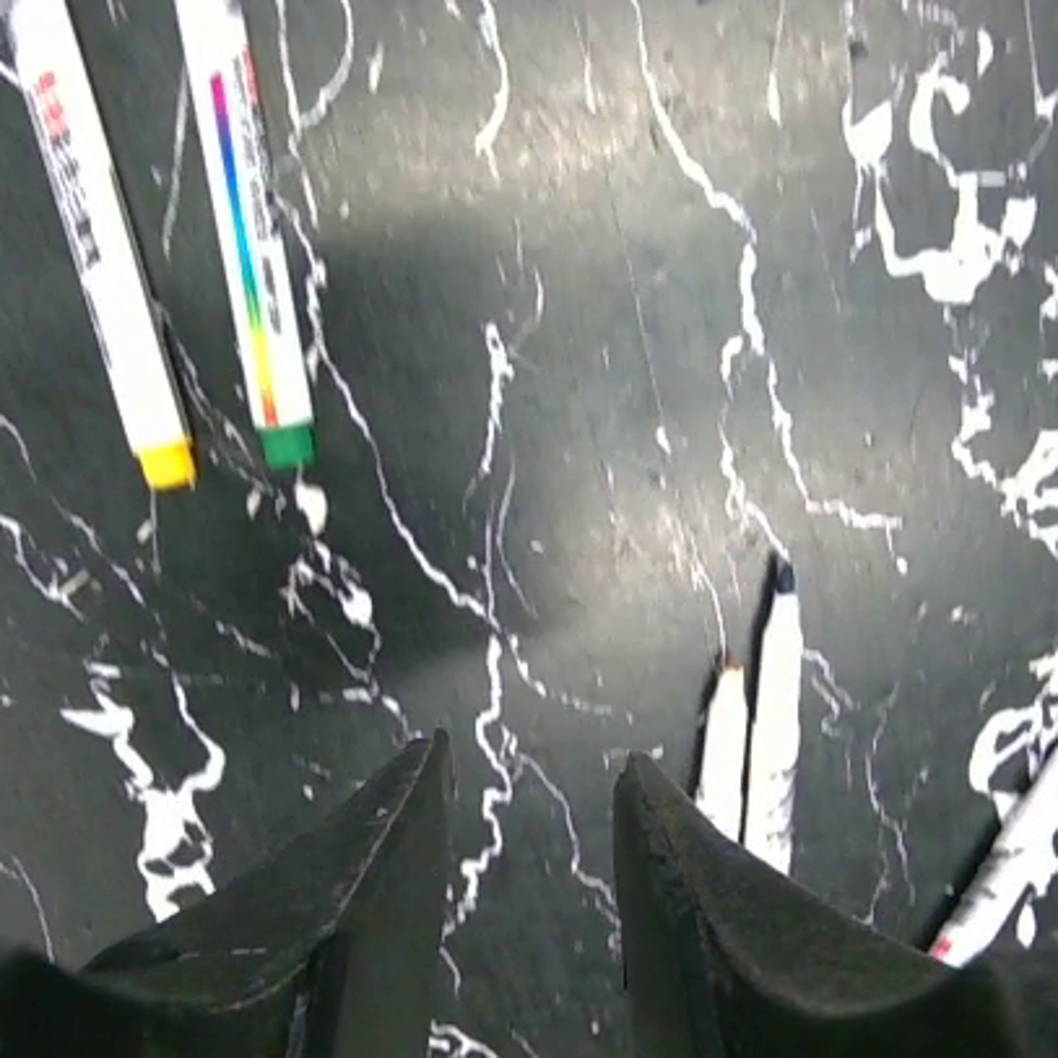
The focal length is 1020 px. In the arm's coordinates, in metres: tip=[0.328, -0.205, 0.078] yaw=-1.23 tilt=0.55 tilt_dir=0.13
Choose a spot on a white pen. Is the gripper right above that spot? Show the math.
White pen: pixel (53, 76)
Going straight down, the gripper lands at: (494, 621)
Offset right in the image ≈ -0.069 m
Offset up in the image ≈ 0.098 m
Image right, in the arm's axes = (cos(yaw), sin(yaw)) = (cos(-1.23), sin(-1.23)) = (0.334, -0.942)
Image up, in the arm's axes = (-sin(yaw), cos(yaw)) = (0.942, 0.334)
Move = offset right × image right + offset up × image up = -0.069 × (0.334, -0.942) + 0.098 × (0.942, 0.334) = (0.069, 0.098) m
Target = tip + move = (0.328, -0.205) + (0.069, 0.098) = (0.397, -0.107) m
Length of the move = √(0.069² + 0.098²) = 0.120 m
Lined up (within 0.02 m)? 0.120 ≥ 0.02, so no
